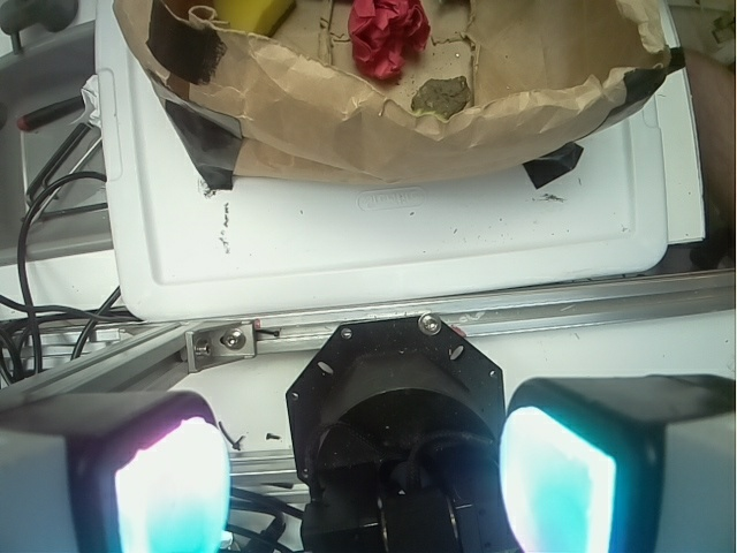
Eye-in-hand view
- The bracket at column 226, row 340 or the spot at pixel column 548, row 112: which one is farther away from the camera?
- It would be the bracket at column 226, row 340.
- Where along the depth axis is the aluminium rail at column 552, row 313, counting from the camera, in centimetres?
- Depth: 26.9 centimetres.
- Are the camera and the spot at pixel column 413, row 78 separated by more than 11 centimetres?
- yes
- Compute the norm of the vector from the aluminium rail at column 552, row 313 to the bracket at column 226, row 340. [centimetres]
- It's about 23.7 centimetres.
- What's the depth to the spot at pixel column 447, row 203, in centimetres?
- About 27.2 centimetres.
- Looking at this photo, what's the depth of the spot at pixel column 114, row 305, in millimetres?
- Somewhere near 294 millimetres.
